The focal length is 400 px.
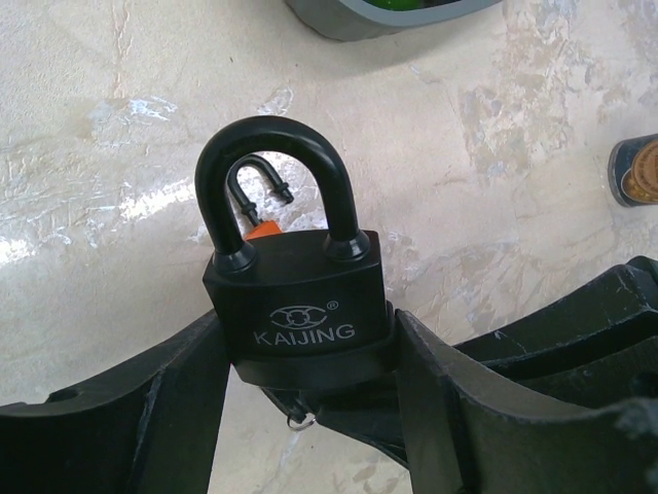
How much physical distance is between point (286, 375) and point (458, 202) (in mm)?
241

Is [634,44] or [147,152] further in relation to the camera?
[634,44]

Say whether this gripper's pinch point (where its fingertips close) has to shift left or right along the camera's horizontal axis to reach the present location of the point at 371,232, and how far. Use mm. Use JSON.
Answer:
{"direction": "right", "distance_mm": 19}

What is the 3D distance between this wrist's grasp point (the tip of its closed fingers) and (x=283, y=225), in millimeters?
120

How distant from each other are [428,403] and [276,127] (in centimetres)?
7.8

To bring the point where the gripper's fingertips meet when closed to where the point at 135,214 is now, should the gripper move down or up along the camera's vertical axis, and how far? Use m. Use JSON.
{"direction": "up", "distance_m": 0.044}

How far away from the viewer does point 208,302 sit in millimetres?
238

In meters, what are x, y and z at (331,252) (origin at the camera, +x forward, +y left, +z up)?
(0.118, 0.001, -0.001)

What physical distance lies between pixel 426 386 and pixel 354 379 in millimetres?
36

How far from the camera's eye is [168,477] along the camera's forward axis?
8.7 centimetres

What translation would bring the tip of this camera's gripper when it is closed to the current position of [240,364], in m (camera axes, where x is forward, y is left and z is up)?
(-0.017, 0.023, -0.013)

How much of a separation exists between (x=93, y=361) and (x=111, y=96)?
0.143 meters

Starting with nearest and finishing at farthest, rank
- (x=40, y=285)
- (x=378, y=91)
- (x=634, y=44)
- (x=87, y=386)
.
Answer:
(x=87, y=386) → (x=40, y=285) → (x=378, y=91) → (x=634, y=44)

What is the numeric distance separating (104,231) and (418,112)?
9.09 inches

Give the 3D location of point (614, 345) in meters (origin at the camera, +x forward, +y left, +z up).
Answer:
(0.123, -0.087, -0.029)

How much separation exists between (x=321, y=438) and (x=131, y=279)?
0.161 m

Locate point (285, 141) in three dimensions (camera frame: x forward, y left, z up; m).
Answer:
(0.102, 0.013, 0.028)

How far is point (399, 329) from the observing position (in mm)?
134

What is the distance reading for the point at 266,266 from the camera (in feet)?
0.397

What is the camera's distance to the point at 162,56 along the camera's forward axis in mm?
226

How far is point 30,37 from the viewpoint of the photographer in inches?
7.83

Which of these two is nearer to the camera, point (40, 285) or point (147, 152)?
point (40, 285)

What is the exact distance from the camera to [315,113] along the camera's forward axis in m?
0.268

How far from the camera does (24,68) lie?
0.198 metres

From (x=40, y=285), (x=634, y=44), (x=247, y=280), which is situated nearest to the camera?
(x=247, y=280)

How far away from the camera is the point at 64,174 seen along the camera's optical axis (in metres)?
0.205

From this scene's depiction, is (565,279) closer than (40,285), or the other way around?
(40,285)
